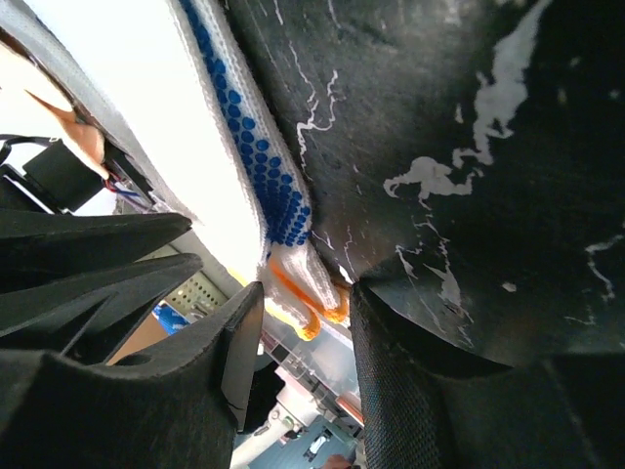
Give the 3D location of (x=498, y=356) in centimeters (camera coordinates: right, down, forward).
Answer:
(5.3, 3.4, 10.9)

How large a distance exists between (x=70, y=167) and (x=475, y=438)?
0.431 m

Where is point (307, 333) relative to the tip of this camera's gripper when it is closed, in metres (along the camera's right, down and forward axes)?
(0.000, 0.023, 0.023)

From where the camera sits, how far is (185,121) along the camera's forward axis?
0.102 m

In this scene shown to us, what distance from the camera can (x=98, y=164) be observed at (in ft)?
1.202

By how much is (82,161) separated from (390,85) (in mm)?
396

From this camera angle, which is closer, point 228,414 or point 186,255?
point 228,414

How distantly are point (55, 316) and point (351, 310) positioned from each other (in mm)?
117

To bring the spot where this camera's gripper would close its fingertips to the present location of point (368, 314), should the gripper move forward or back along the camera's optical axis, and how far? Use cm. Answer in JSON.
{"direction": "back", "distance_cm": 4.2}

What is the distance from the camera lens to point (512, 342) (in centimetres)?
9.8

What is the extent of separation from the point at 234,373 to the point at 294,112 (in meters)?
0.063

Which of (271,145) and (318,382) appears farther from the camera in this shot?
(318,382)

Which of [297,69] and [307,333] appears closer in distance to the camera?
[297,69]

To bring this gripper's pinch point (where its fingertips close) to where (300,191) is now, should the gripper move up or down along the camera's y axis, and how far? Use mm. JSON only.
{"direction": "up", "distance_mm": 33}

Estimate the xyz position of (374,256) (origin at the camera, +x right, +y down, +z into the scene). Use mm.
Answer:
(19, 5, 118)

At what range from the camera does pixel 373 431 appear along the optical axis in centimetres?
9.2

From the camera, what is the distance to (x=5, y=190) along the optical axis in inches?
13.54

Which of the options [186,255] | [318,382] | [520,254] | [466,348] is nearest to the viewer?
[520,254]

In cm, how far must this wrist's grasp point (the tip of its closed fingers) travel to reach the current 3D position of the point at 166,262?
6.1

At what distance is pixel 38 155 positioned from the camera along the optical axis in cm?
37.5

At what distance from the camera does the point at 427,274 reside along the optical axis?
0.336 ft

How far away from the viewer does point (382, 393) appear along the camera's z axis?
0.081 m

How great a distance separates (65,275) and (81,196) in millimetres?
259

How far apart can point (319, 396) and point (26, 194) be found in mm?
712

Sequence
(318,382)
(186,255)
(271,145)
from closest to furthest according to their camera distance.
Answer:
(271,145) < (186,255) < (318,382)

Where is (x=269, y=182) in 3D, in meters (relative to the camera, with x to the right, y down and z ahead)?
(-0.013, -0.016, 0.110)

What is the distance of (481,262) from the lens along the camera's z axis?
0.081 metres
